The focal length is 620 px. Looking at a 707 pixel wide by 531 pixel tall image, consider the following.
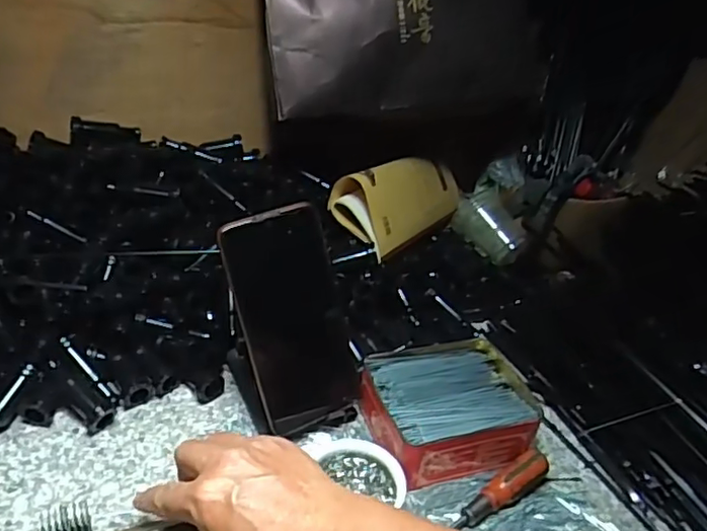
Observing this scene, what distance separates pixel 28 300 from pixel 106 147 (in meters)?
0.185

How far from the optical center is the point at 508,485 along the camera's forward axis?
449 mm

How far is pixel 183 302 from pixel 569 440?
0.354m

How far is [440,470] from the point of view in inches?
18.34

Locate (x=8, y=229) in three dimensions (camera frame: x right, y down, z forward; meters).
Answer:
(-0.312, -0.032, 0.560)

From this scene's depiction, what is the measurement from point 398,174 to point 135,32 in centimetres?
30.3

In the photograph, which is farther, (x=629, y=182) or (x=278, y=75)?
(x=629, y=182)

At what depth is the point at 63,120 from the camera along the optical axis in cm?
63.0

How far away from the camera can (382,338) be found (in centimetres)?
57.1

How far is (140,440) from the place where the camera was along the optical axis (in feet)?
1.566

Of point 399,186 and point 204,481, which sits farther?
point 399,186

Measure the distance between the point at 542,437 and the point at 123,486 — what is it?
0.335 meters

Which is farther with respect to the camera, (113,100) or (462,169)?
(462,169)

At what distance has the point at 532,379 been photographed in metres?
0.585

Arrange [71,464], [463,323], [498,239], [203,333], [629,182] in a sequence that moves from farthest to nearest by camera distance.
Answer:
[629,182] > [498,239] > [463,323] > [203,333] > [71,464]

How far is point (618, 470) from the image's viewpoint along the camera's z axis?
0.491 m

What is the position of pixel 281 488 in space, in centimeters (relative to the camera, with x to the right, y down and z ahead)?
(-4.1, 12.5, 34.7)

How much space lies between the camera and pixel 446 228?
769 millimetres

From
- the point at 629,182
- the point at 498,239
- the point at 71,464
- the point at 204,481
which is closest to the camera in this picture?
the point at 204,481

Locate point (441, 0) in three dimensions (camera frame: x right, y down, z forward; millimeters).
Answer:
(85, -256, 599)

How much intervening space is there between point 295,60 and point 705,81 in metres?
0.520

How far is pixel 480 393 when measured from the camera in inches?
20.15

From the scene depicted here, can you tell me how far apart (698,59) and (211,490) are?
76.5 centimetres
